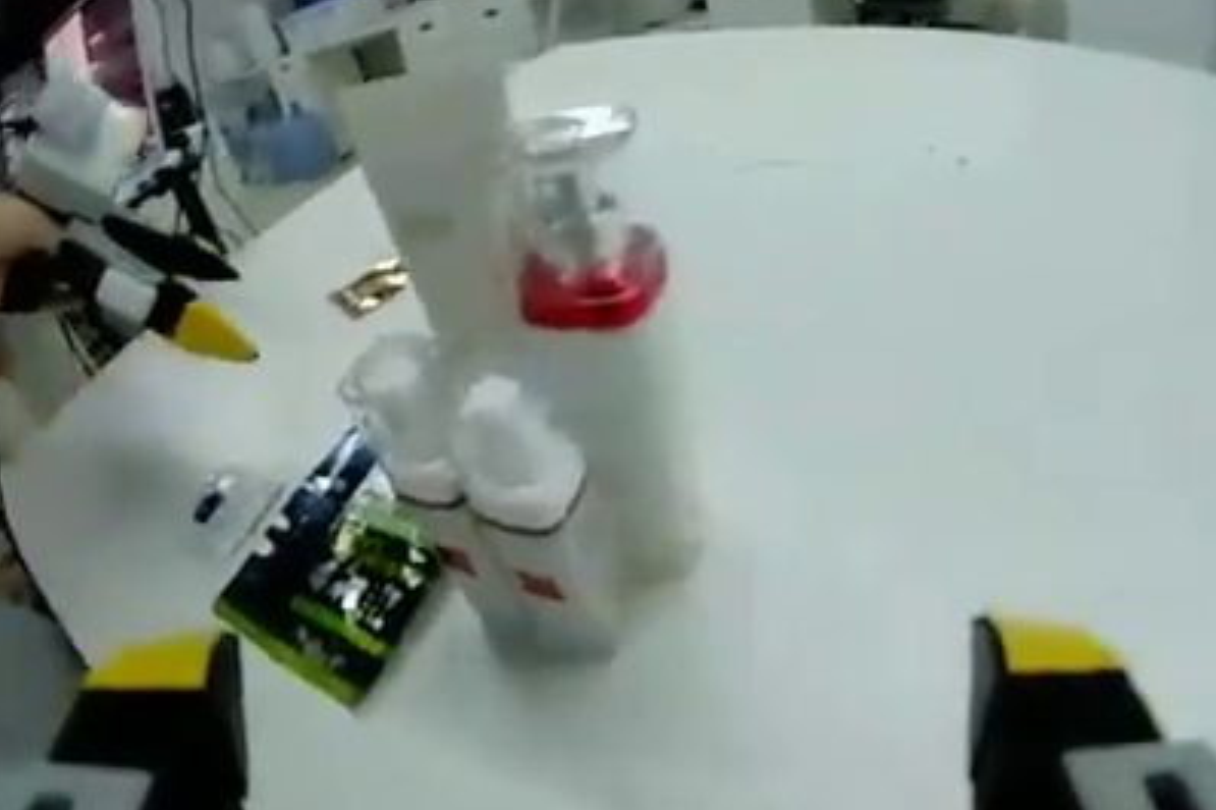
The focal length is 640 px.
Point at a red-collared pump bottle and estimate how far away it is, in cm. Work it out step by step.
Pixel: (594, 267)
Endpoints: (524, 356), (673, 337)
Span in the image = √((673 − 524)² + (356 − 337)²) = 150 px
Real span ≈ 4.1 cm
Depth = focal length × real span ÷ span in the image = 640 × 4.1 ÷ 150 = 17.5 cm
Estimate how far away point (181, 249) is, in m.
0.351
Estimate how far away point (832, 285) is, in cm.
35.9
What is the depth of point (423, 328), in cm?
41.6
